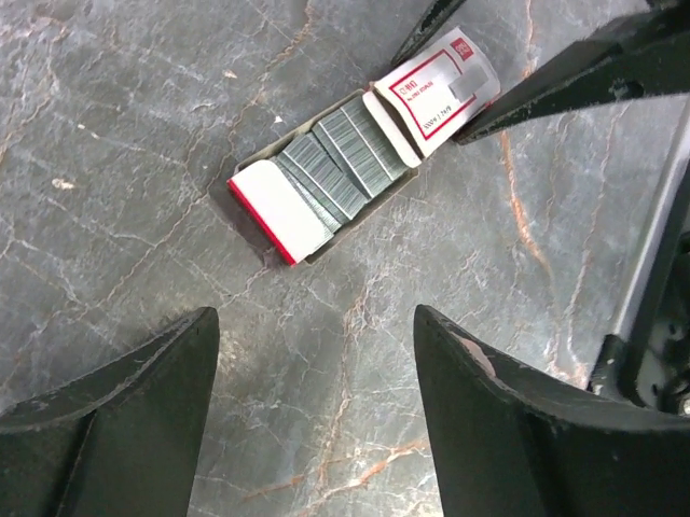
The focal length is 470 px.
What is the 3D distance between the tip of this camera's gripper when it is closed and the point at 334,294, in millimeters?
28

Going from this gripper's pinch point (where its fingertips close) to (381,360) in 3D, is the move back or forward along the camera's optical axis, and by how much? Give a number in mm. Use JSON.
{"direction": "forward", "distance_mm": 31}

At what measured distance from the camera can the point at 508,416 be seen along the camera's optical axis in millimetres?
78

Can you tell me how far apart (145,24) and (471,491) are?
17.5 cm

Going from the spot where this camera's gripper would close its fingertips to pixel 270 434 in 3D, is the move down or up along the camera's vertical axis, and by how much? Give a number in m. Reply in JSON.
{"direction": "down", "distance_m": 0.039}

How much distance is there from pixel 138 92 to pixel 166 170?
1.14 inches

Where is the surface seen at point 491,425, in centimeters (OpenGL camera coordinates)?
(2.6, -3.0, -8.5)

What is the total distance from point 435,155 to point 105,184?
5.51 inches

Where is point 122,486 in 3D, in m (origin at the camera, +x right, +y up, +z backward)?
(-0.036, -0.037, -0.074)

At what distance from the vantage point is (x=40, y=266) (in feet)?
0.43

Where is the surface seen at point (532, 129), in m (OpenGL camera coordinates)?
(0.100, 0.069, -0.256)

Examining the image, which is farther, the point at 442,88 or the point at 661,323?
the point at 661,323

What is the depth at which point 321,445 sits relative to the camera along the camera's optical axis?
16.1 cm

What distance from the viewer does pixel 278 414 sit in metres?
0.16

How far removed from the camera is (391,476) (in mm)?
172

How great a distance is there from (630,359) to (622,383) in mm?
15

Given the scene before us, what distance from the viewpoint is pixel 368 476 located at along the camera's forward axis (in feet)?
0.55

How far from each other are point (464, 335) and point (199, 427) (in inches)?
2.88

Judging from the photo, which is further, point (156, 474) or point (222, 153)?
point (222, 153)

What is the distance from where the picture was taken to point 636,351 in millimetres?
251

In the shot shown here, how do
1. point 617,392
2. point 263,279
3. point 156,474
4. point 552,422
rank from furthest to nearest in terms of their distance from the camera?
point 617,392, point 263,279, point 156,474, point 552,422

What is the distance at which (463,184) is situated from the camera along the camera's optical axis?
0.22m

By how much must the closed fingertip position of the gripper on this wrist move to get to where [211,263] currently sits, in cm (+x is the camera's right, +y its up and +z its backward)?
(-3.5, 1.7, -0.7)

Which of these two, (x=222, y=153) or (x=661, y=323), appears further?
(x=661, y=323)

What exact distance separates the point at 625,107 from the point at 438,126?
7.31 inches

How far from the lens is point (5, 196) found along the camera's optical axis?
0.13 m

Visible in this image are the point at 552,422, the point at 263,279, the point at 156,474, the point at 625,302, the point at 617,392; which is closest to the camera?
the point at 552,422
